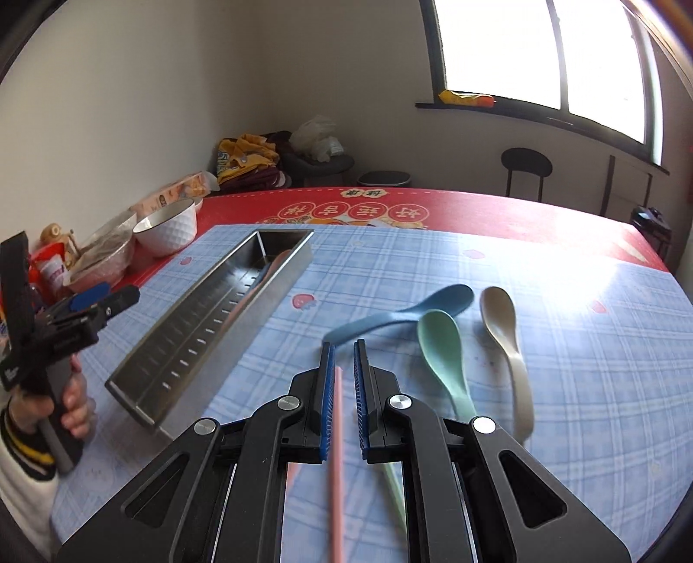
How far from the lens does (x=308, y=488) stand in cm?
13.5

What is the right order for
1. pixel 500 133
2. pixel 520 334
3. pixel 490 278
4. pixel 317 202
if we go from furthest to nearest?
1. pixel 500 133
2. pixel 317 202
3. pixel 490 278
4. pixel 520 334

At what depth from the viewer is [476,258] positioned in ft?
1.014

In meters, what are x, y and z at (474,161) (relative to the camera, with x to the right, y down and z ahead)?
(0.601, -0.574, 1.011)

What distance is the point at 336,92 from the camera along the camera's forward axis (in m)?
1.019

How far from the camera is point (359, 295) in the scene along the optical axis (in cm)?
28.2

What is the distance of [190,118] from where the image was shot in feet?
2.474

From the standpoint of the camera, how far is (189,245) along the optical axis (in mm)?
464

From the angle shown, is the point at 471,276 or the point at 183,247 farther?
the point at 183,247

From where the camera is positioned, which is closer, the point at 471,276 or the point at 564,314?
the point at 564,314

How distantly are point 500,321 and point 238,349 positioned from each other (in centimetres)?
23.7

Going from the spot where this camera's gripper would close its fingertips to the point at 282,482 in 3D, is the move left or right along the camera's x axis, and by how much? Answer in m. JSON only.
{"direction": "left", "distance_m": 0.016}

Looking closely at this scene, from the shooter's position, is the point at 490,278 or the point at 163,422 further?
the point at 490,278

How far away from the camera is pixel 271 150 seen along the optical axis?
3.124ft

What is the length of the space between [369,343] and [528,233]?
0.329 m

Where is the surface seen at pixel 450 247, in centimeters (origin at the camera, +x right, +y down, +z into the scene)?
(14.5, -5.4, 33.5)

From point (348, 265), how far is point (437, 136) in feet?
3.387

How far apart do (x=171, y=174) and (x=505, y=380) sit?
1053mm

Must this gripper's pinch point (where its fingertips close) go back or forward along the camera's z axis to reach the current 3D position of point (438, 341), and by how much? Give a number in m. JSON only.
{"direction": "forward", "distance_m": 0.073}

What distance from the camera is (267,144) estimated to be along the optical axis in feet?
3.104

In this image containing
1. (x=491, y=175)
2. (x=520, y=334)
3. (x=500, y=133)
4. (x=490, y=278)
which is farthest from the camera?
(x=491, y=175)

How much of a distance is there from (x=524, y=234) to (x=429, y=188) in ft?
2.993

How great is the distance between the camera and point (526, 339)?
20.0 centimetres

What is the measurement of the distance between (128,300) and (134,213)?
0.540m

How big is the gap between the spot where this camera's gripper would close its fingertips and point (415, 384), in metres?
0.089

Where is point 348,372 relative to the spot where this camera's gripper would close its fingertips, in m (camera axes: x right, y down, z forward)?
(0.004, 0.031, 0.078)

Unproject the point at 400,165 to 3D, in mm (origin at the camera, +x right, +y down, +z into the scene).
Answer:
(277, -576, 1151)
